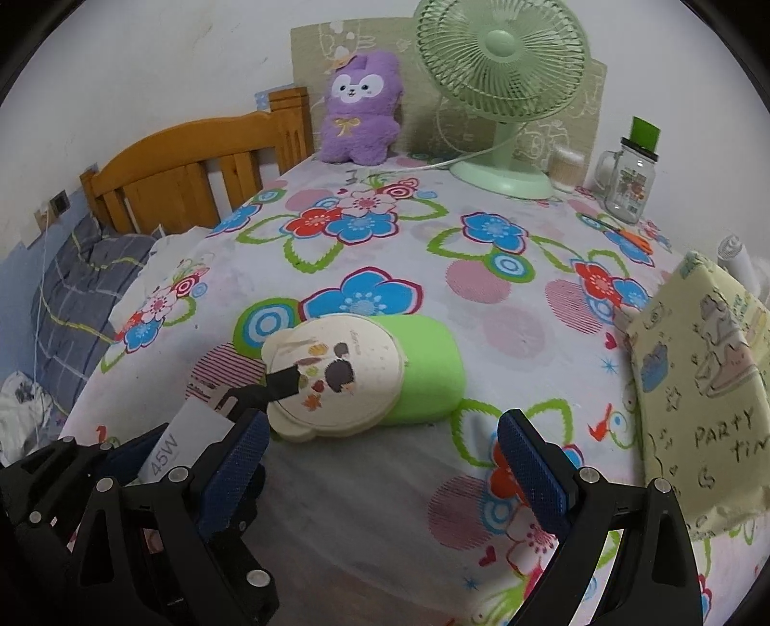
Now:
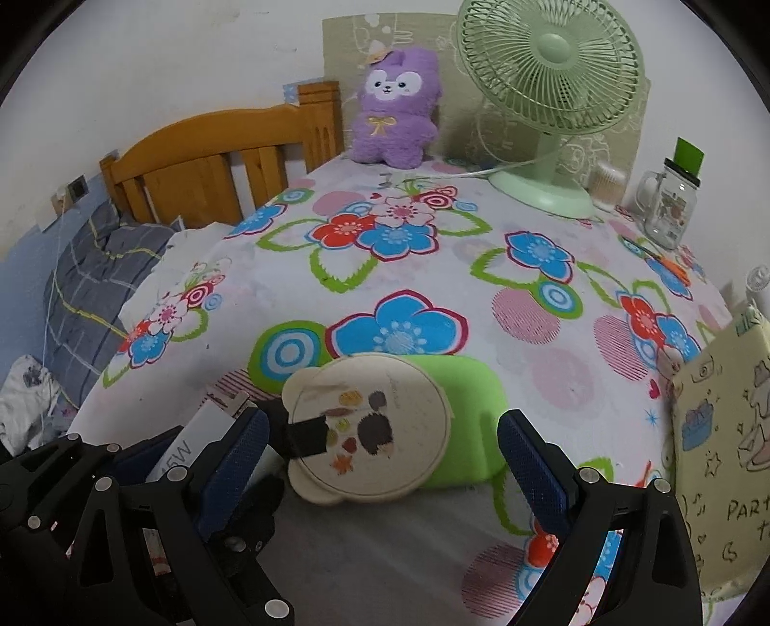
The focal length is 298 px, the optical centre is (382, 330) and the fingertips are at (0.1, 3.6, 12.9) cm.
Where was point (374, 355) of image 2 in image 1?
[338, 315]
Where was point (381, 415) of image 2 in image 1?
[344, 361]
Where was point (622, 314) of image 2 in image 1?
[576, 278]
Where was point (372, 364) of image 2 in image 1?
[336, 322]
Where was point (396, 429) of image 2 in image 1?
[357, 371]
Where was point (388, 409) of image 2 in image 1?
[350, 355]
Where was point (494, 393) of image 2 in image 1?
[446, 343]
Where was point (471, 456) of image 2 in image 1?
[427, 395]
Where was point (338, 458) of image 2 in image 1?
[308, 398]
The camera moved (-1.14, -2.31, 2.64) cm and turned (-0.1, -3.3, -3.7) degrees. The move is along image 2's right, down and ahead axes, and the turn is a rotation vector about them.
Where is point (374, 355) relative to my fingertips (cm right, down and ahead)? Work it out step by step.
Match in image 1: (338, 315)
Lens distortion: small
Without the rotation = (338, 315) rotated by (0.1, 3.3, 3.7) degrees = (356, 312)
Shift in y = 312 − 355 = -43 px
Pixels from centre = 312 − 330 = -18 px
Depth = (focal length × move down − pixels from centre × move ahead) / shift = (298 × (-2.31) − (-18) × 2.64) / (-43) = (-688.38 − (-47.52)) / (-43) = -640.86 / (-43) = 14.9 cm
Right of the camera = (x − centre x) × depth / focal length = (374 − 382) × 14.9 / 298 = -0.4 cm
Down from the camera = (y − centre y) × depth / focal length = (355 − 330) × 14.9 / 298 = 1.2 cm
From the fingertips = (right, down, depth) − fingertips = (-0.4, 1.2, 14.9) − (0.1, 3.6, 12.9) = (-0.5, -2.4, 2.0) cm
Between the fingers? no
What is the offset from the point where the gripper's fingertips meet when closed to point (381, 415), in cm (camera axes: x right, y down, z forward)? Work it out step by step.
Match in image 1: (344, 361)
Lens distortion: small
Without the rotation = (344, 361) rotated by (0.1, 3.3, 3.7) degrees = (359, 358)
Shift in y = 358 − 415 = -57 px
Pixels from centre = 358 − 330 = 28 px
Depth = (focal length × move down − pixels from centre × move ahead) / shift = (298 × (-2.31) − 28 × 2.64) / (-57) = (-688.38 − 73.92) / (-57) = -762.3 / (-57) = 13.4 cm
Right of the camera ≈ 0.0 cm
Down from the camera ≈ 4.0 cm
From the fingertips = (right, down, depth) − fingertips = (0.0, 4.0, 13.4) − (0.1, 3.6, 12.9) = (-0.1, 0.4, 0.5) cm
Between the fingers? yes
